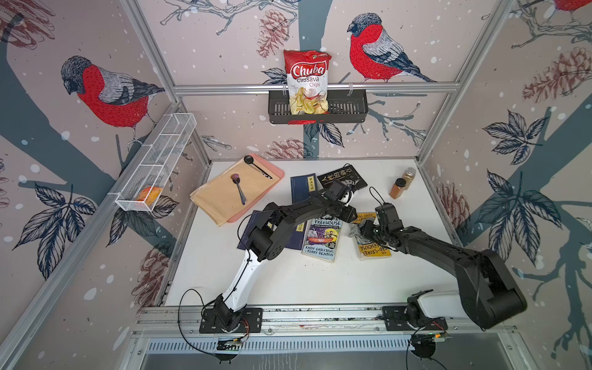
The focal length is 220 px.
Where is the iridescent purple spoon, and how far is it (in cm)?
(236, 178), 113.6 cm
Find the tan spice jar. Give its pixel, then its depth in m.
(408, 174), 1.030 m
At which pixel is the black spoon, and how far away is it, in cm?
(248, 159), 121.4 cm
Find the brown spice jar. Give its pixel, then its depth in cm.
(396, 189), 101.7 cm
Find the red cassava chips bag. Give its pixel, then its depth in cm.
(309, 82), 83.1 cm
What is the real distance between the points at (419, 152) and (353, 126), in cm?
41.6
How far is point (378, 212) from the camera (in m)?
0.75
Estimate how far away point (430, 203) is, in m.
1.07
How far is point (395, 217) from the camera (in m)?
0.72
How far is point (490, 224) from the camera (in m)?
0.83
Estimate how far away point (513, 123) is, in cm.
72.3
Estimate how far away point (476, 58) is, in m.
0.84
